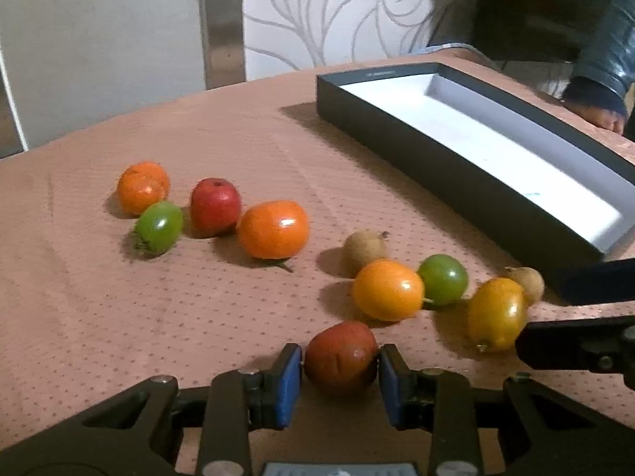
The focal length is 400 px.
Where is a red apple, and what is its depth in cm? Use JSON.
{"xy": [216, 202], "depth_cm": 22.5}
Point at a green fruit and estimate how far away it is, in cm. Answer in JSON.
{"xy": [443, 274], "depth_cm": 19.6}
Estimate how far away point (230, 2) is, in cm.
43.4
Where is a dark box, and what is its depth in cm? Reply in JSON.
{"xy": [546, 190], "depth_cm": 30.3}
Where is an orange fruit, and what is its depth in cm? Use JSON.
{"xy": [387, 288], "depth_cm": 18.3}
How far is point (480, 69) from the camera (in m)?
0.602
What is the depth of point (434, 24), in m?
0.689
